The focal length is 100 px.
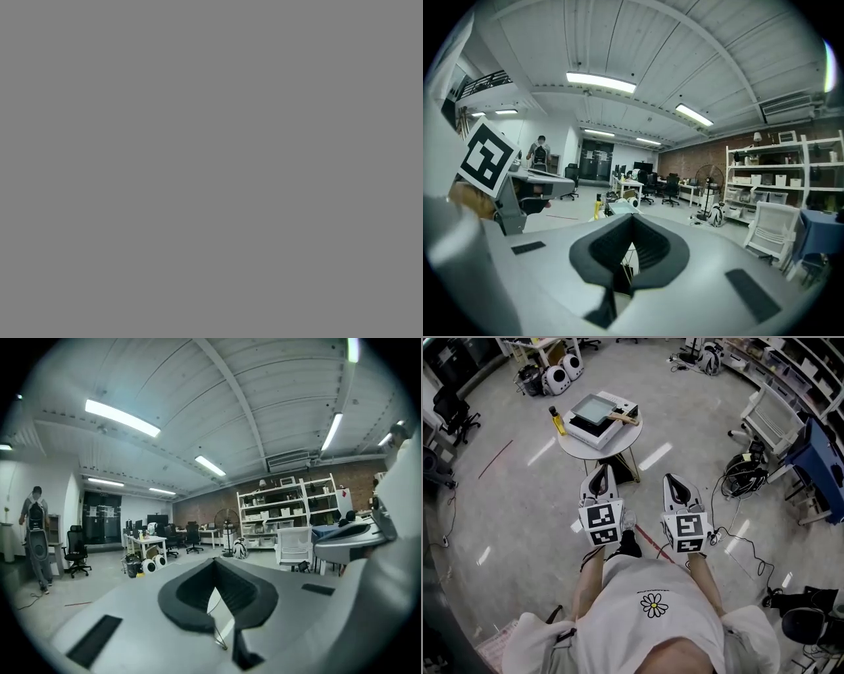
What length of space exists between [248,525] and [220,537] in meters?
1.54

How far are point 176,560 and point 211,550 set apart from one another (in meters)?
1.38

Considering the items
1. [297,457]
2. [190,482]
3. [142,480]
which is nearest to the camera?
[297,457]

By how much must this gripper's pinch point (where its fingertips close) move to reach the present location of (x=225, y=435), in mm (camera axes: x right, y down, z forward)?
(268, -1605, 1714)

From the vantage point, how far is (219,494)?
14.012 ft

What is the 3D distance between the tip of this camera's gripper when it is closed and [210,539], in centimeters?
445.0

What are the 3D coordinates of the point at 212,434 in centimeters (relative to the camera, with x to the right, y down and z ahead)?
(1.2, -153.4, 177.0)

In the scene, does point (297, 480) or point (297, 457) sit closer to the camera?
point (297, 457)

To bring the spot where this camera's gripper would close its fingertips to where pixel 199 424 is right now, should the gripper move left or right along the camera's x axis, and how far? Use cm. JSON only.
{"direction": "left", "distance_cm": 23.9}

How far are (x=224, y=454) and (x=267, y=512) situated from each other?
2022mm

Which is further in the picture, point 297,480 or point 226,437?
point 297,480

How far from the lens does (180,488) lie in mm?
4600

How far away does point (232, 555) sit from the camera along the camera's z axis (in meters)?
2.65

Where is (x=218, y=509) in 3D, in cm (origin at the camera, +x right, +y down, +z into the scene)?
(25.0, 5.3, 424.6)

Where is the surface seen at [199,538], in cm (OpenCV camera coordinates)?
(-48.6, 113.4, 355.0)

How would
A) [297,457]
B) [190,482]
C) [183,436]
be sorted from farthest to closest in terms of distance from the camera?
1. [190,482]
2. [297,457]
3. [183,436]

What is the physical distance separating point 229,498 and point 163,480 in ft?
9.13

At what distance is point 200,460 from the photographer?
6.843 ft

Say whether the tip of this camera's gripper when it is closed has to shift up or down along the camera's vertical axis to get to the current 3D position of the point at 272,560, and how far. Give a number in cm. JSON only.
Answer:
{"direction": "down", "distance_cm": 117.1}

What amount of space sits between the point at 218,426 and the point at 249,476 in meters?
2.49

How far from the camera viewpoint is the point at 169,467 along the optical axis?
2.82 meters

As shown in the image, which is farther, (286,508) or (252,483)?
(252,483)

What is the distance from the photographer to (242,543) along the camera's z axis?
256.2cm

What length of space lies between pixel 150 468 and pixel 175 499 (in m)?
3.12

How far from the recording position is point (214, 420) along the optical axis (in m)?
1.44

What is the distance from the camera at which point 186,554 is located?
314.2 centimetres

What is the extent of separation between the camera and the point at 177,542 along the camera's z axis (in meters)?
3.16
